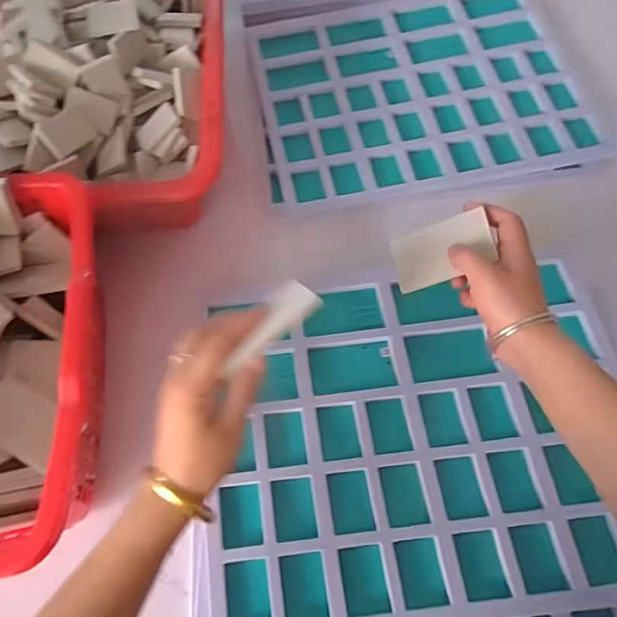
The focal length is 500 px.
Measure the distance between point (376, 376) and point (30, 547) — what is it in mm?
342

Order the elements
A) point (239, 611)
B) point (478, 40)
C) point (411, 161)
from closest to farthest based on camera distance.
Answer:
point (239, 611) → point (411, 161) → point (478, 40)

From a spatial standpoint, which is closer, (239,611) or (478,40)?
(239,611)

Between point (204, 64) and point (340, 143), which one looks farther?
point (340, 143)

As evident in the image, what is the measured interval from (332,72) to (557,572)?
65.0 cm

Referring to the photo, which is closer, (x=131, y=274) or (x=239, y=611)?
(x=239, y=611)

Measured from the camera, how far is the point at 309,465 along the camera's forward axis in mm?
481

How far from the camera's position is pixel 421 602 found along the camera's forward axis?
1.429 feet

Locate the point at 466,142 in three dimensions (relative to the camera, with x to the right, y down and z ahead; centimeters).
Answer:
(20.3, -21.6, 66.7)

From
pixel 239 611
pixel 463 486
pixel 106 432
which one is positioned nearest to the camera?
pixel 239 611

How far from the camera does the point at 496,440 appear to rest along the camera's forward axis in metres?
0.495

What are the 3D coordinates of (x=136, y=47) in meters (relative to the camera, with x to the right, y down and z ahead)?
(-0.201, -0.303, 0.565)

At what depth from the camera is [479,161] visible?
25.95 inches

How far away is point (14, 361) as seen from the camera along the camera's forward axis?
17.70 inches

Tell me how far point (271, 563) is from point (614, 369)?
388 millimetres

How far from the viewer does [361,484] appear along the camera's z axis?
47.7 cm

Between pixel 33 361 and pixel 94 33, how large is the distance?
0.364 meters

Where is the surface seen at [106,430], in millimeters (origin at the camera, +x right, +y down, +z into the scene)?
(-233, 141, 552)

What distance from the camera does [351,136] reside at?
26.46 inches

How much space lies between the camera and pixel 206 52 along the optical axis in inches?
22.60

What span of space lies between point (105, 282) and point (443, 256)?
394 millimetres

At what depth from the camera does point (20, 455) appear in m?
0.413

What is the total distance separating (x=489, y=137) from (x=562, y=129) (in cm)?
9.3
